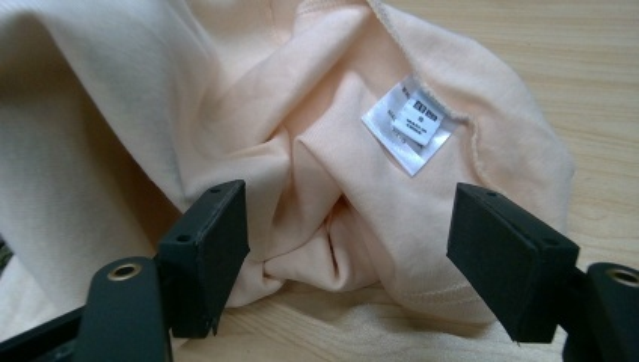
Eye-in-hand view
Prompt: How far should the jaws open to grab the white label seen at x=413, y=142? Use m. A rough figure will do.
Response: roughly 0.03 m

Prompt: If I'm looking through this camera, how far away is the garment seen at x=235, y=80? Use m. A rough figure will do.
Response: roughly 0.16 m

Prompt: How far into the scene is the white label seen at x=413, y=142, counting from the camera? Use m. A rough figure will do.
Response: roughly 0.13 m

